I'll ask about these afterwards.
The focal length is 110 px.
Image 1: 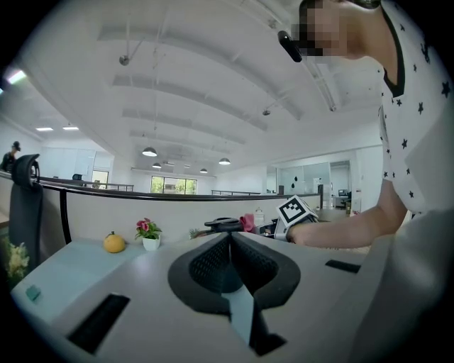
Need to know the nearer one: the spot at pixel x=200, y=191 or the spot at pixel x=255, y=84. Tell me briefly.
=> Closer: the spot at pixel x=255, y=84
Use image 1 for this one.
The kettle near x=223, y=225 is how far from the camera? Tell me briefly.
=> Depth: 0.27m.
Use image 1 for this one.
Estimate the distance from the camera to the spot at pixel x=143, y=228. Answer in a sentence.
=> The camera is 0.38m from the spot at pixel x=143, y=228.
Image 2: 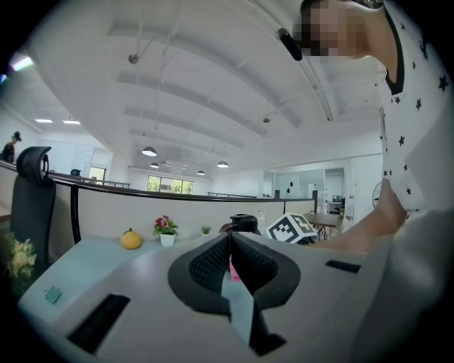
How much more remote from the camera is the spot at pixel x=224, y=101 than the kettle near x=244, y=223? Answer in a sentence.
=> The gap is 2.49m.
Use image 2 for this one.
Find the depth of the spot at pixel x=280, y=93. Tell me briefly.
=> Close to 2.18m.
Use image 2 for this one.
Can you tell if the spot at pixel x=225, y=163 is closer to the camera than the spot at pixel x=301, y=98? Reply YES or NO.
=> NO
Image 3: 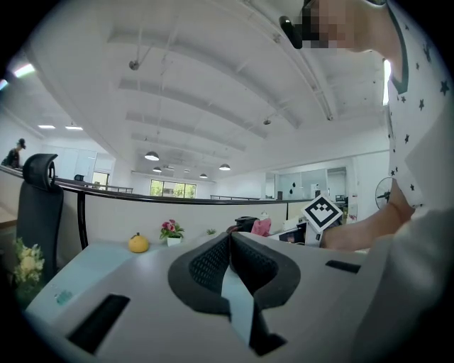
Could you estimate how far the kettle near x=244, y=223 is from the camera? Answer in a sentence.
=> It's roughly 0.36m from the lens.
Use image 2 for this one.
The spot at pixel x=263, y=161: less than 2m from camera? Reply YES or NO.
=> NO
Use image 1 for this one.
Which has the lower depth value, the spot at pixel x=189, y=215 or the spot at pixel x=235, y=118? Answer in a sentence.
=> I'd say the spot at pixel x=189, y=215.
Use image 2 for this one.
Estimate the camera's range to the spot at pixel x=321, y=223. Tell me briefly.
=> 1.06m.
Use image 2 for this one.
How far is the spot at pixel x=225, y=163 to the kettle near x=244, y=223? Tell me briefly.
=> Estimated: 4.47m.
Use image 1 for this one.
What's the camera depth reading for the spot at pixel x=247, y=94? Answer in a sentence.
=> It's about 2.55m away.
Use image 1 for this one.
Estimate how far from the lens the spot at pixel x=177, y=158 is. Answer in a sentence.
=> The depth is 5.76m.
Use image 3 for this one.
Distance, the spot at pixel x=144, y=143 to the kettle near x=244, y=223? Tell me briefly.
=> ~5.83m
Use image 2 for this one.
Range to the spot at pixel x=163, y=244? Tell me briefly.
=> Somewhere near 0.44m.
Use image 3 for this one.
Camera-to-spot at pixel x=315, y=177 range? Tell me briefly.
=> Looks like 4.07m.
